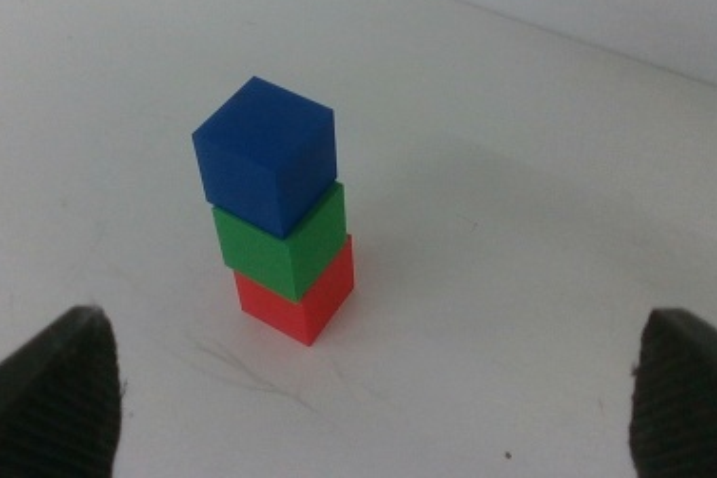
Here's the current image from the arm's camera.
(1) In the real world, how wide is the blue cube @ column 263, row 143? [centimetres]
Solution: Approximately 7.1cm
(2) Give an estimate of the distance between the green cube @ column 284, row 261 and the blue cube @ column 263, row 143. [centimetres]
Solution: Approximately 6.8cm
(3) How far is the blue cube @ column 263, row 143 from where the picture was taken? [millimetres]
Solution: Approximately 409mm
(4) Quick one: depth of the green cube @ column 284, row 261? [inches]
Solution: Approximately 17.3in
